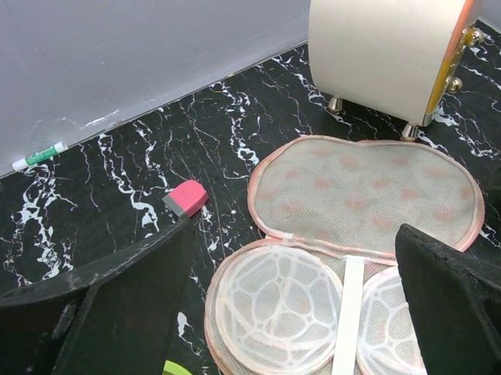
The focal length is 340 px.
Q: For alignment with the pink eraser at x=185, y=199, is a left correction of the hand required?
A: yes
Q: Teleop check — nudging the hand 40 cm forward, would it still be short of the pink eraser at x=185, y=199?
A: no
